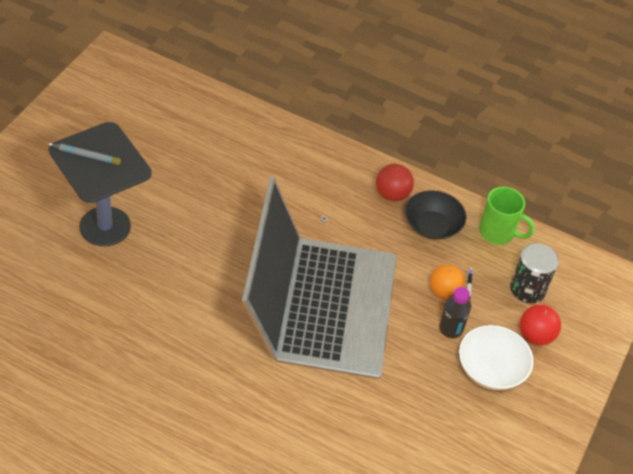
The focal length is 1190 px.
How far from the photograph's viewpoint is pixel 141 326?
225.9 centimetres

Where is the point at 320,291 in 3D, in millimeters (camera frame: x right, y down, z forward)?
(9, 108, 2331)

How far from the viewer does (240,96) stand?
2670mm

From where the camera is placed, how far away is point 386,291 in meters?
2.347

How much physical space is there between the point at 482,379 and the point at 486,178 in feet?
4.404

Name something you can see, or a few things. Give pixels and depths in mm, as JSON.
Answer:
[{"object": "marker", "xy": [87, 153], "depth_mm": 2236}, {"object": "bowl", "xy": [496, 357], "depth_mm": 2280}]

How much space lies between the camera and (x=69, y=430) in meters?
2.108

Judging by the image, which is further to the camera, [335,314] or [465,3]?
[465,3]

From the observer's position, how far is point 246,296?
2.100 meters

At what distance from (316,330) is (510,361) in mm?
377

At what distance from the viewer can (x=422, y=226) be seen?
2471mm

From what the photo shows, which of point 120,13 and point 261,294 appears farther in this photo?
point 120,13

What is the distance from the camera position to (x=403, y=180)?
246.1 centimetres

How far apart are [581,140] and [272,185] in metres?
1.638

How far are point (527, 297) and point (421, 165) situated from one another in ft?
3.954

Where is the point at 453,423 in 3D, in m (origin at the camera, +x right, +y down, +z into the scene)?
(0.252, 0.343, 2.186)

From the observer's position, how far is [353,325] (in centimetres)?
228.9
